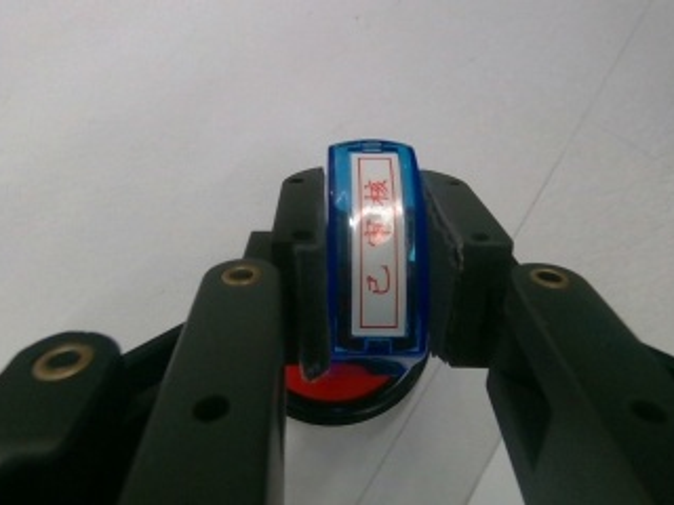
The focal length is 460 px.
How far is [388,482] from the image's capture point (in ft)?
0.47

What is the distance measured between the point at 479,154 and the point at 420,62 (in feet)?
0.18

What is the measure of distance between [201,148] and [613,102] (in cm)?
19.8

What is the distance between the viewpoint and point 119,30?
0.21 metres

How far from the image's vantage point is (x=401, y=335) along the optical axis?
0.331 feet

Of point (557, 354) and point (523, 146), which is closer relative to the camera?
point (557, 354)

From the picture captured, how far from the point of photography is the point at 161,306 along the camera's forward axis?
159 millimetres

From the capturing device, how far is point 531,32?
0.24 meters

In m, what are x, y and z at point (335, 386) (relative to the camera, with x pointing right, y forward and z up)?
(0.000, 0.141, -0.041)

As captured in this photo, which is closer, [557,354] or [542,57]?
[557,354]

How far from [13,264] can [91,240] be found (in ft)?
0.09

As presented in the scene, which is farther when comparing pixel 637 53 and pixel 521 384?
pixel 637 53

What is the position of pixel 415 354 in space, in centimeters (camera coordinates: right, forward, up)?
(1.8, 10.2, -2.3)

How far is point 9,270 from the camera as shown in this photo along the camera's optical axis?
0.16 metres

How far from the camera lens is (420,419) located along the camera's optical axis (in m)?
0.15

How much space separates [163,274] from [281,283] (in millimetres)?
99

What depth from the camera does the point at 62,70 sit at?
194 mm
